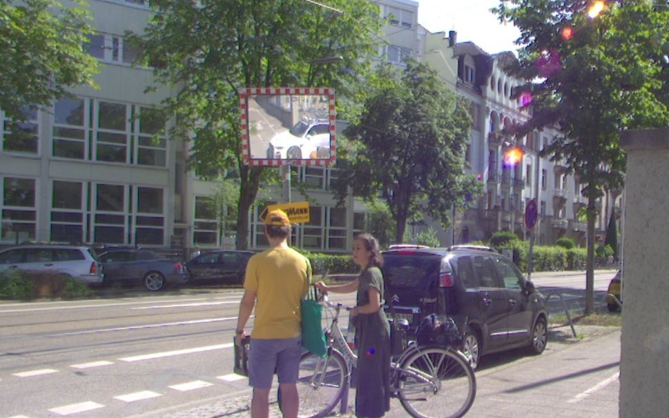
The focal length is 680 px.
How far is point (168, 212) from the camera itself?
34.8 m

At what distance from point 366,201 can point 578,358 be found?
3226cm

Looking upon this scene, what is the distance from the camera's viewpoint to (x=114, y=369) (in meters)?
8.89

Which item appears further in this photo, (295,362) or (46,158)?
(46,158)

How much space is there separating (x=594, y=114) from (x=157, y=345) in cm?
1025

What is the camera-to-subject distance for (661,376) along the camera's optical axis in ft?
26.9

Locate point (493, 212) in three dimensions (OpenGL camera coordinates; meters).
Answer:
(14.52, -0.31, -60.41)

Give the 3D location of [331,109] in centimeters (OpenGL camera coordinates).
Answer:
(-1, 93, -677)

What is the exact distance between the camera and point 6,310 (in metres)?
16.0

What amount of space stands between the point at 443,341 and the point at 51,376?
5.04 m

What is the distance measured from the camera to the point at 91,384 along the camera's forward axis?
26.0 feet

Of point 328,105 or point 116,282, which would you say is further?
point 116,282

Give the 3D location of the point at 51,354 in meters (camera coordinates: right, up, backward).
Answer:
(-3.86, -1.95, -9.81)

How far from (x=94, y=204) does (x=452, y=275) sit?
2780 centimetres

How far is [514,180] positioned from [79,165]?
4485 centimetres

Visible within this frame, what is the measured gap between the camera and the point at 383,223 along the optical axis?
154ft

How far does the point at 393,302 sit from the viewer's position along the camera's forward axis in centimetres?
577

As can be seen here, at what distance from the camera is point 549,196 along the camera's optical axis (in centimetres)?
7640

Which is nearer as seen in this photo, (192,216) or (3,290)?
(3,290)

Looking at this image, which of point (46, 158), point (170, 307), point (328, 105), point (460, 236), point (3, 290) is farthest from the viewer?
point (460, 236)

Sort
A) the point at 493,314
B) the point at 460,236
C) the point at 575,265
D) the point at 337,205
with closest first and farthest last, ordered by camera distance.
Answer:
1. the point at 493,314
2. the point at 337,205
3. the point at 460,236
4. the point at 575,265

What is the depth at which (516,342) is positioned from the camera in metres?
9.91

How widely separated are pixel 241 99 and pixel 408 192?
115 feet
